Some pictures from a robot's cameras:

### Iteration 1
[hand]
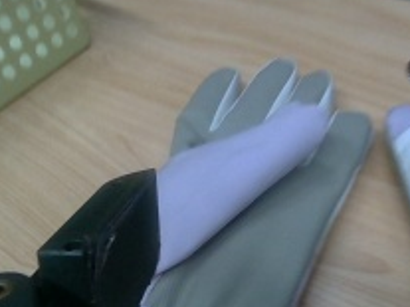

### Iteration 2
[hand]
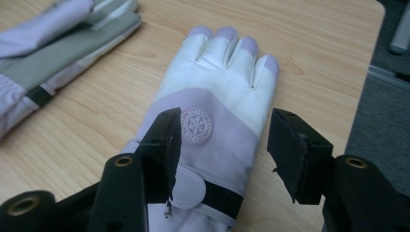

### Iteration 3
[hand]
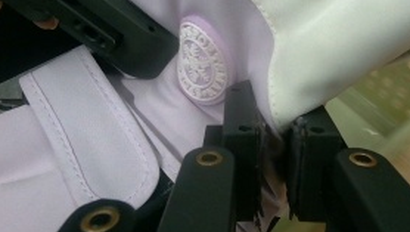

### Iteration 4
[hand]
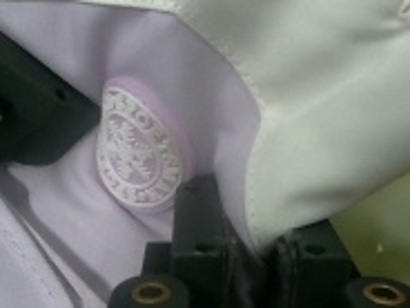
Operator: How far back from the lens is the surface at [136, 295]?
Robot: roughly 7.0 cm
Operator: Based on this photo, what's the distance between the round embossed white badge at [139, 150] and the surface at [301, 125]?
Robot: roughly 3.7 cm
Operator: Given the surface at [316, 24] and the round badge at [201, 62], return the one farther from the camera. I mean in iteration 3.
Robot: the round badge at [201, 62]
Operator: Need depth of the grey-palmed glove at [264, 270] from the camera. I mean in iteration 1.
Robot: roughly 19.2 cm
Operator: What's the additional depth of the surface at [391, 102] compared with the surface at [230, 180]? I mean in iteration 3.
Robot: roughly 20.9 cm
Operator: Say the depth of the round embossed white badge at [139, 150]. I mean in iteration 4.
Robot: roughly 10.7 cm
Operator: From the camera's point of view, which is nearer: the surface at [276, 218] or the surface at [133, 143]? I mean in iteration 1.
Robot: the surface at [276, 218]
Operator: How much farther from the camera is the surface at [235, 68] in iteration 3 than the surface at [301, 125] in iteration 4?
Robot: 2.1 cm
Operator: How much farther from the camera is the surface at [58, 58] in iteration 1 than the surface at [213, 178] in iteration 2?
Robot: 20.6 cm
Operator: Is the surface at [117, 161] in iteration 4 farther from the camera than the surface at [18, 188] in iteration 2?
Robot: no
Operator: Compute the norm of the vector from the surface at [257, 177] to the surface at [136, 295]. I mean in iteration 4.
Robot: roughly 3.5 cm
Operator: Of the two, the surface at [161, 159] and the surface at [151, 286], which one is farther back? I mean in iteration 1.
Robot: the surface at [161, 159]
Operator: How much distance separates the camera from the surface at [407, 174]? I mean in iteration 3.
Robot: roughly 25.2 cm
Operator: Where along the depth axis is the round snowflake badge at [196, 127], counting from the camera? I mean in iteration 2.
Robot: roughly 17.2 cm
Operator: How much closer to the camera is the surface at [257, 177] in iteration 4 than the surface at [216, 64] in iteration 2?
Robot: 10.6 cm
